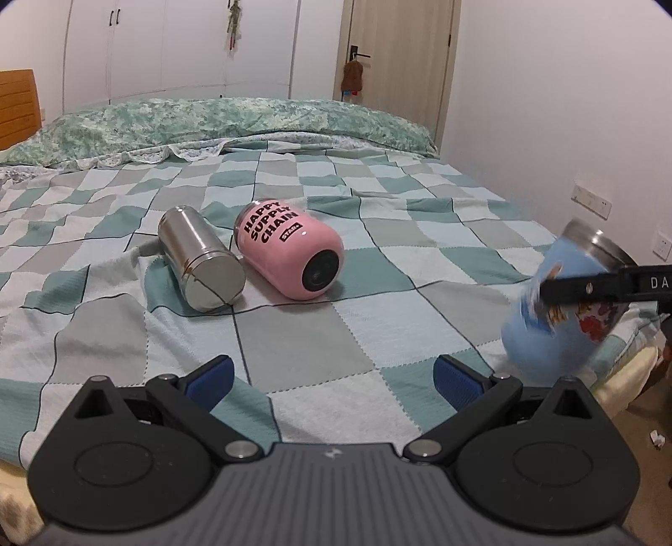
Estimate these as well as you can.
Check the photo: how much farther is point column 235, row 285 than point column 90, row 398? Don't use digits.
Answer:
Twenty-two centimetres.
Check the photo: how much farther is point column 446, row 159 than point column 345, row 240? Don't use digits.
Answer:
One hundred eighty-two centimetres.
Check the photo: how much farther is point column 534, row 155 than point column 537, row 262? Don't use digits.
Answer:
One hundred one centimetres.
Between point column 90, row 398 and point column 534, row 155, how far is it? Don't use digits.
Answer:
One hundred ninety-nine centimetres.
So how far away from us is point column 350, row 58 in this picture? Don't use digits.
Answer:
One hundred seventy-five centimetres.
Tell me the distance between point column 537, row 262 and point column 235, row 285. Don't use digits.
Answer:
Forty-five centimetres.
